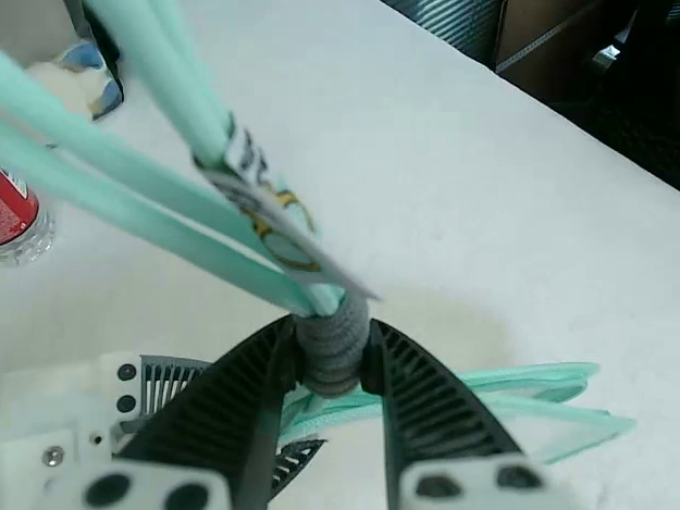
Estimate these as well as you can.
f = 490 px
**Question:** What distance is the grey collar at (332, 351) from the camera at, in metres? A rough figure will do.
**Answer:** 0.12m

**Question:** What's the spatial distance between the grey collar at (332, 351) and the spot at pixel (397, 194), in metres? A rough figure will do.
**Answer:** 0.32m

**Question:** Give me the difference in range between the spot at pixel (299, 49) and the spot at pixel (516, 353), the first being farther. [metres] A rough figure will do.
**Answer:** 0.15m

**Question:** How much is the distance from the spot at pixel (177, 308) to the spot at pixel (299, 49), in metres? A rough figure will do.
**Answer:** 0.30m

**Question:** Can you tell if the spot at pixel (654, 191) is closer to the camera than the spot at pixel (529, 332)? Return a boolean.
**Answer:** False

